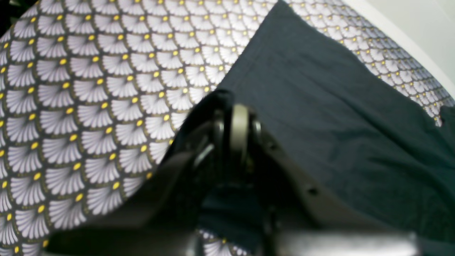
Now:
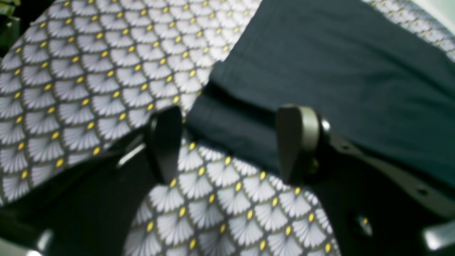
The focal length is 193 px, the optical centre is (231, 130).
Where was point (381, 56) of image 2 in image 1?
[357, 112]
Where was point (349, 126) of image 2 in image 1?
hidden
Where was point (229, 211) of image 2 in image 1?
out of view
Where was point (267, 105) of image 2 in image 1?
hidden
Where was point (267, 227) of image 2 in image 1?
out of view
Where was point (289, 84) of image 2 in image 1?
hidden
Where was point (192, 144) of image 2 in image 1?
hidden
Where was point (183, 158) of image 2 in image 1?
hidden
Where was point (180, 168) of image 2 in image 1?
hidden
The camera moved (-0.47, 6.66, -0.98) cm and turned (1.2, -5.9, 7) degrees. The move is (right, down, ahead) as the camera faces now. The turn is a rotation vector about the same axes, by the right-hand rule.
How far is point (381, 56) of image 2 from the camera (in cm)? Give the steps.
Same point in image 1: (357, 112)
Lens distortion: small
With the camera's turn undone = (357, 112) rotated by (-1.2, 5.9, -7) degrees = (384, 97)
Shift in y = 97 - 56 = 41 px
Pixels from centre = 97 - 130 = -33 px
Depth = (focal length × move down - pixels from centre × move ahead) / shift = (193 × 6.66 - (-33) × (-0.98)) / 41 = (1285.38 - 32.34) / 41 = 1253.04 / 41 = 30.6 cm
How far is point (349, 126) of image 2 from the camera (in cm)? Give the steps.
Same point in image 1: hidden, so can't triangulate
Depth ≈ 23.6 cm
